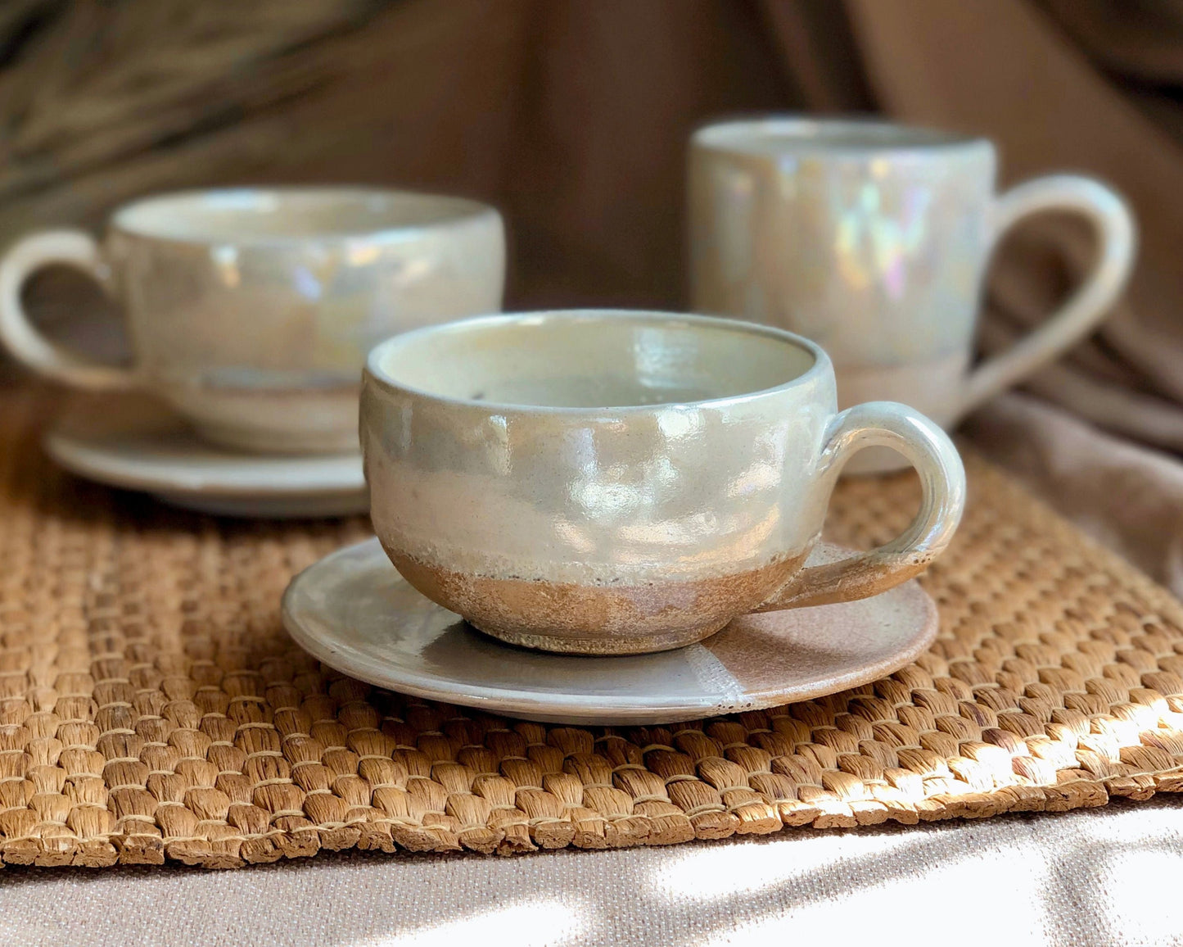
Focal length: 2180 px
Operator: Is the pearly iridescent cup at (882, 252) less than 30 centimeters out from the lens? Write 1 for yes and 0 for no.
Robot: 0
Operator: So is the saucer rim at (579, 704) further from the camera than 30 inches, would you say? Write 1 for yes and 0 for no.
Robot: 0
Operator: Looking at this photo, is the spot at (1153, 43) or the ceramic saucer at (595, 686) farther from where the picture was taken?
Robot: The spot at (1153, 43)
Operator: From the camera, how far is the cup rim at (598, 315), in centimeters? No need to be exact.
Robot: 53 centimeters
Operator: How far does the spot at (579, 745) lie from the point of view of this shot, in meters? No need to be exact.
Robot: 0.47 meters
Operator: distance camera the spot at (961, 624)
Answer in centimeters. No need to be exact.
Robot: 54 centimeters
